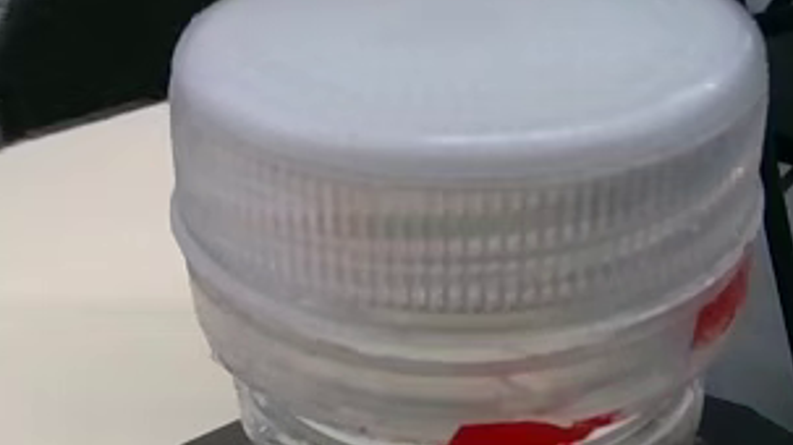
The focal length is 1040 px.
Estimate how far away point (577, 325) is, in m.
0.06
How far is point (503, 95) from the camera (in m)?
0.06
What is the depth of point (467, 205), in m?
0.05
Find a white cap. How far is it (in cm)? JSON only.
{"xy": [459, 158], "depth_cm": 5.2}
